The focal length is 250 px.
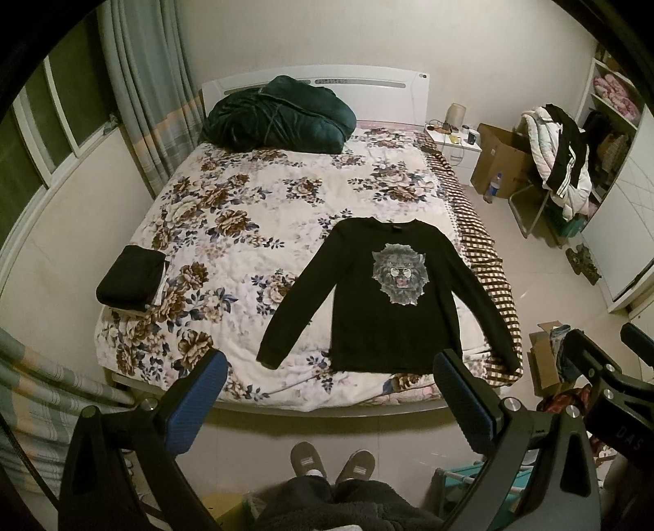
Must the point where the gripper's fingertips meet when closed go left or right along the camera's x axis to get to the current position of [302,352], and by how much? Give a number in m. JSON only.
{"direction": "left", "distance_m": 0.078}

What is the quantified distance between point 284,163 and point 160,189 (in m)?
0.89

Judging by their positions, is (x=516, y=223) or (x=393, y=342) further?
(x=516, y=223)

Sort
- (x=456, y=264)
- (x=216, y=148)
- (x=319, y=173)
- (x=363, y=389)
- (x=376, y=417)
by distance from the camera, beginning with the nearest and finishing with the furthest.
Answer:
(x=363, y=389)
(x=456, y=264)
(x=376, y=417)
(x=319, y=173)
(x=216, y=148)

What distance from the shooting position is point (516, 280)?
141.6 cm

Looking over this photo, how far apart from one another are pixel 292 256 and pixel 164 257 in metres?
0.54

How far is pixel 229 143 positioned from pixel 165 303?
1.08 metres

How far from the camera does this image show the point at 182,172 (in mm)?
1266

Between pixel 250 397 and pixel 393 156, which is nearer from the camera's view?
pixel 250 397

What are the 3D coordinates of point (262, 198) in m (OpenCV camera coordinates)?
(-0.304, -0.369, 1.100)

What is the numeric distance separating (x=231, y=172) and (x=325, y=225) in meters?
0.68

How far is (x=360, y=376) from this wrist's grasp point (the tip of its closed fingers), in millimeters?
628

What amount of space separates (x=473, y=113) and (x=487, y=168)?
0.54 meters

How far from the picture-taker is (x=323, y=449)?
3.011 feet

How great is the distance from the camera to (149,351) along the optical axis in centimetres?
71.4

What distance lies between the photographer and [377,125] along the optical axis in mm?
1636

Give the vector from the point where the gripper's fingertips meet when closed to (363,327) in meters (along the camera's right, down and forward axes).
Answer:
(0.111, 0.120, 0.631)

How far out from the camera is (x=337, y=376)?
27.64 inches

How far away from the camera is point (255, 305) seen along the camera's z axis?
2.624 ft

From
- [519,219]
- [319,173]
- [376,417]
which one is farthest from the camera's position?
[519,219]

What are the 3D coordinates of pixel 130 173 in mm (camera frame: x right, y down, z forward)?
(-1225, -644, 1091)

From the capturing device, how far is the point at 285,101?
1.25 m

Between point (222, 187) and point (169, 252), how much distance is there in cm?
44.3

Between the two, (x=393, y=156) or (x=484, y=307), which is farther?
(x=393, y=156)

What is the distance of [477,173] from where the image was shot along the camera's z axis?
1.86 m

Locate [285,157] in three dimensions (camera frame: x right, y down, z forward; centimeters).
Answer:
(-24.2, -68.1, 129.8)

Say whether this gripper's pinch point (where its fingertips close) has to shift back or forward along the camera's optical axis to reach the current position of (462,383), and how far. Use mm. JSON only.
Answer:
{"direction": "back", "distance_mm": 46}
